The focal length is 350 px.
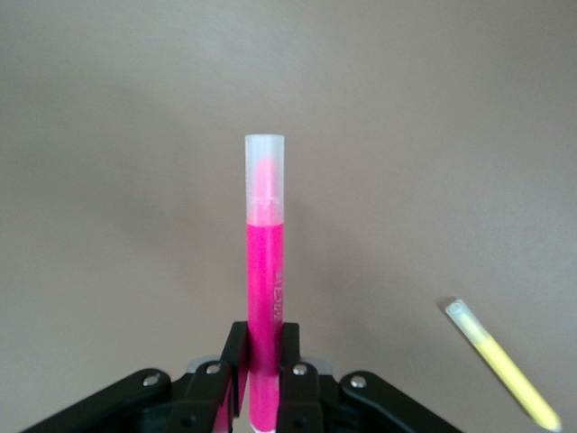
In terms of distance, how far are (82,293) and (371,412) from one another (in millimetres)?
289

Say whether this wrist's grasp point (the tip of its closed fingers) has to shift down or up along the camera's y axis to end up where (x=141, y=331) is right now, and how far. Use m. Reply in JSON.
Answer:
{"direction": "down", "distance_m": 0.040}

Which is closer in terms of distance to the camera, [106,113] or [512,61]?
[512,61]

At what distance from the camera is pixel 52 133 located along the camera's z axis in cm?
28.2

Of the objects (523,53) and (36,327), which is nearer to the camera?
(523,53)

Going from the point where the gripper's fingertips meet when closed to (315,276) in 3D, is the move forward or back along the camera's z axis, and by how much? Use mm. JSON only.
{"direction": "forward", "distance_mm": 124}

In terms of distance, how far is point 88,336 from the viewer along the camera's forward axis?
0.31 m

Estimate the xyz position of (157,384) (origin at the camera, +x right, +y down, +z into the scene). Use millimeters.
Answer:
(-42, 52, 108)

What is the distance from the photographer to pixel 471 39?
0.25m

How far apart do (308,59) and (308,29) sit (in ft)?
0.07

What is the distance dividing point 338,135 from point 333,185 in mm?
38

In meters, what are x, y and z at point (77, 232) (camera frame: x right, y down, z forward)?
(-0.181, 0.012, 0.293)

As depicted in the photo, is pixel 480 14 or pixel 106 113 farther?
pixel 106 113

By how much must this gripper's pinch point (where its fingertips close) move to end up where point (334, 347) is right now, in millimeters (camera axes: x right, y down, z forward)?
(48, 51, 132)

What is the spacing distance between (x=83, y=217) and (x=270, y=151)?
0.22 m

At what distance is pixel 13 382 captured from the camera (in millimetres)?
318

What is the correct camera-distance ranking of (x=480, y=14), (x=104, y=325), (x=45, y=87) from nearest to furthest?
(x=480, y=14), (x=45, y=87), (x=104, y=325)

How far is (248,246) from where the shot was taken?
14.8cm

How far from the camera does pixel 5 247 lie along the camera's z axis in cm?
29.9

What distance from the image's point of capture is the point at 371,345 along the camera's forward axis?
0.29 meters

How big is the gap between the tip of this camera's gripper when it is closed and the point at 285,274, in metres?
0.13

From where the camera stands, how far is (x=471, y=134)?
264 mm

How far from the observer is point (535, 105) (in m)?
0.26

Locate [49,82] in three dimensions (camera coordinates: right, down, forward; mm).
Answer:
(-193, -108, 276)

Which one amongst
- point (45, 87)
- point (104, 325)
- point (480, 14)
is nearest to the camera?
point (480, 14)

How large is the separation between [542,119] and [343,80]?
152mm
